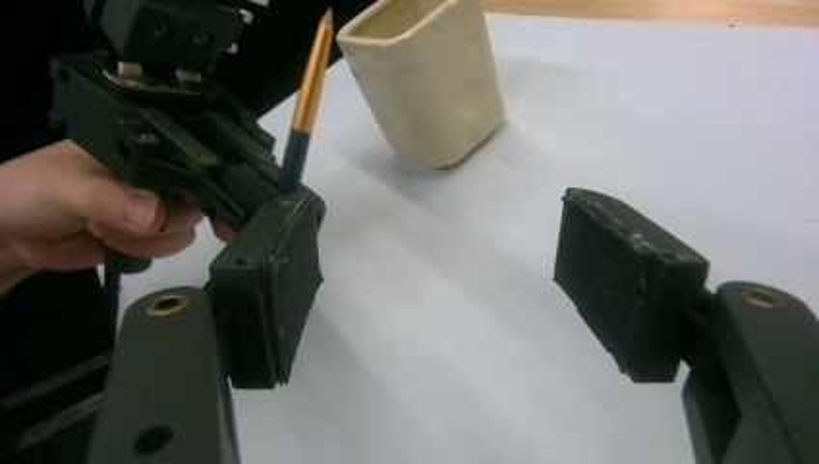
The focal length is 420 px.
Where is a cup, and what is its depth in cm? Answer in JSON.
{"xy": [416, 47], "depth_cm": 25.2}
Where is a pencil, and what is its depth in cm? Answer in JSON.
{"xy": [290, 169], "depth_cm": 16.3}
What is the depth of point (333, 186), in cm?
36.6
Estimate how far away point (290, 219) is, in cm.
9.0
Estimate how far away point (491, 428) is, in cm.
19.1
